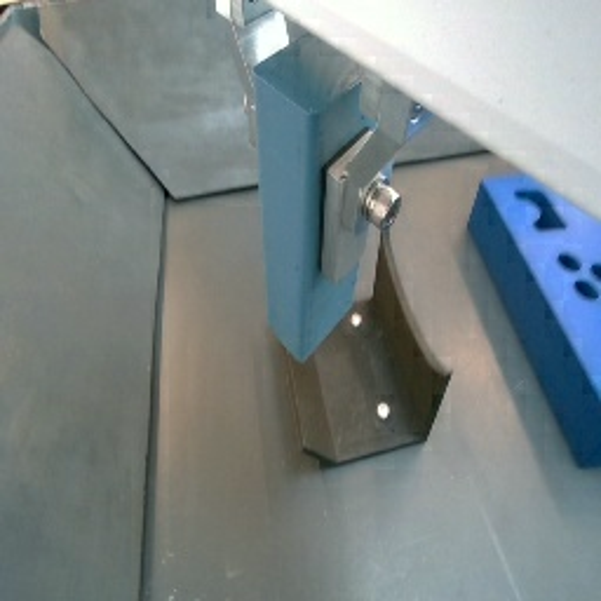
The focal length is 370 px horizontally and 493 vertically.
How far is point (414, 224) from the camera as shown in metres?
0.443

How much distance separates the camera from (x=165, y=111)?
1.535ft

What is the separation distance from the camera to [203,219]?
0.462 m

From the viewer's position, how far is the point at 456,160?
1.668 feet

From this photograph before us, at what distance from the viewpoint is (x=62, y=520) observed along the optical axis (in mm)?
229

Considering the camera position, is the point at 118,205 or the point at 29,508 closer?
the point at 29,508

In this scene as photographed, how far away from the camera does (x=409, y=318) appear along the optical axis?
295 millimetres

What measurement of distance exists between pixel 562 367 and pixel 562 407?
0.025m

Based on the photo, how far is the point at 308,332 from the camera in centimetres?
17.0

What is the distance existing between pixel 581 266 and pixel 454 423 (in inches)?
6.34

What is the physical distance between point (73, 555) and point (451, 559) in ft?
0.820

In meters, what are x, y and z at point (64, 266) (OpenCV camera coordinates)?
(-0.200, -0.022, 0.317)

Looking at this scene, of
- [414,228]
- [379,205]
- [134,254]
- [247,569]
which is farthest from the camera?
[414,228]

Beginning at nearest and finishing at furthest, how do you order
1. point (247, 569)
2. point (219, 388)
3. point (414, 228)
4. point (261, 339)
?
point (247, 569) < point (219, 388) < point (261, 339) < point (414, 228)

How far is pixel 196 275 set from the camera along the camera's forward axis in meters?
0.410

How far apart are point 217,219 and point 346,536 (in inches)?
12.37

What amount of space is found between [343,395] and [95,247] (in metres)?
0.260

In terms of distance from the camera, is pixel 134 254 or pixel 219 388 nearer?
pixel 219 388

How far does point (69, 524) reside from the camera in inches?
9.06

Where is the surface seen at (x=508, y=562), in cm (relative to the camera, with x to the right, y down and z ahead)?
(15.0, 13.7, 25.3)

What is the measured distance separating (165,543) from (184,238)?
0.864 ft

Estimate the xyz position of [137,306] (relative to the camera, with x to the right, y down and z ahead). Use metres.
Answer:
(-0.155, 0.004, 0.362)

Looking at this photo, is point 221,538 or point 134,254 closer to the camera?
point 221,538
